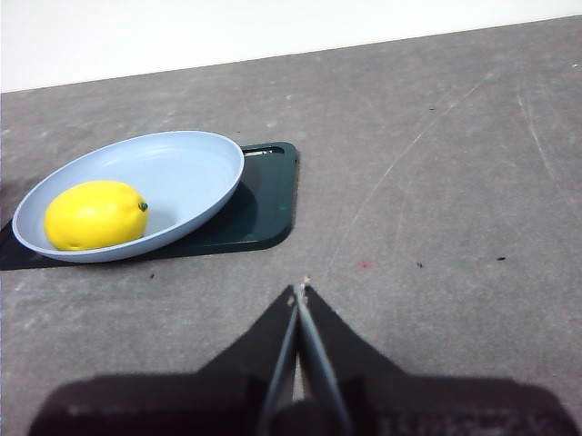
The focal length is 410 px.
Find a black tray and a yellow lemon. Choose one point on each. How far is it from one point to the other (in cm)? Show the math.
Black tray: pixel (255, 220), depth ≈ 34.1 cm
Yellow lemon: pixel (97, 213), depth ≈ 29.2 cm
Offset in the image plane ≈ 10.7 cm
Depth offset = 34.1 − 29.2 = 4.9 cm
Total distance = √(offset in the image plane² + depth offset²) = √(10.7² + 4.9²) = 11.8 cm
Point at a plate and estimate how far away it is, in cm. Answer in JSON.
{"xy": [186, 173], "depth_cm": 40.9}
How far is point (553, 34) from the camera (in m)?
0.61
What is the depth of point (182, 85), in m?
0.67
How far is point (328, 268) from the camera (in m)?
0.29
